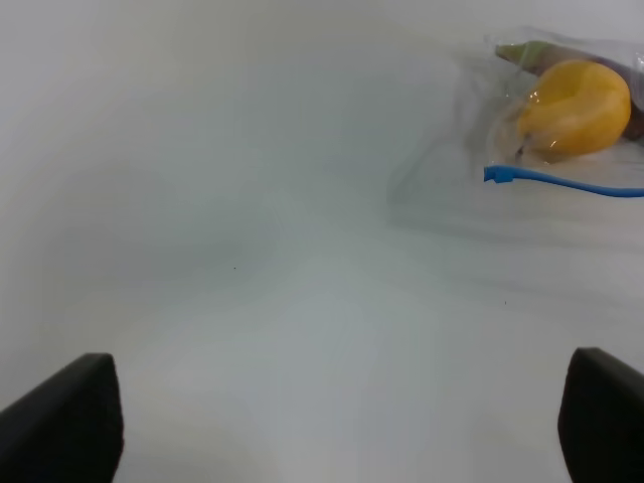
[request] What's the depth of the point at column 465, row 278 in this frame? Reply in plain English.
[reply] 0.428 m from the camera.
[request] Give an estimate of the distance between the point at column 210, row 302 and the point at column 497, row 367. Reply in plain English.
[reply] Approximately 0.190 m.
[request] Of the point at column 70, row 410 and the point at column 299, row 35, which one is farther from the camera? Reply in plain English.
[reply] I think the point at column 299, row 35.
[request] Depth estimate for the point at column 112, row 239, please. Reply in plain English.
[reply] 0.430 m or so.
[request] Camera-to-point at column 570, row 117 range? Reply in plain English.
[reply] Its depth is about 0.428 m.
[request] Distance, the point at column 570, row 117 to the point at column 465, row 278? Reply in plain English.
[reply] It's about 0.133 m.
